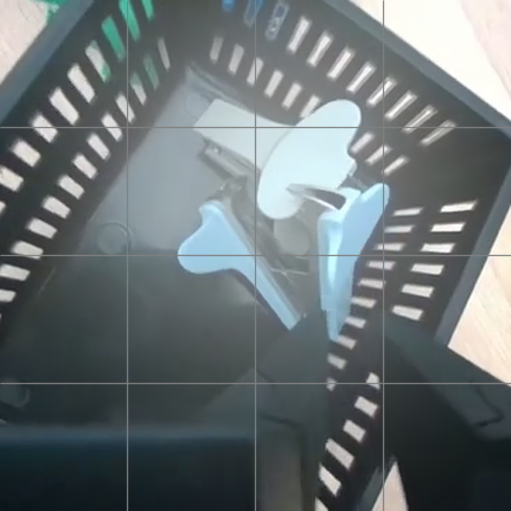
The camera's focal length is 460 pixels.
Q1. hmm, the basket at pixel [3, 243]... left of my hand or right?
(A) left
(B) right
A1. A

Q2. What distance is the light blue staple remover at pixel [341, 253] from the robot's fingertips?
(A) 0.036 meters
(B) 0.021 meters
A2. B

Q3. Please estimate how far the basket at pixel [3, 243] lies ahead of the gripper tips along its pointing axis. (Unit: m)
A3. 0.009 meters

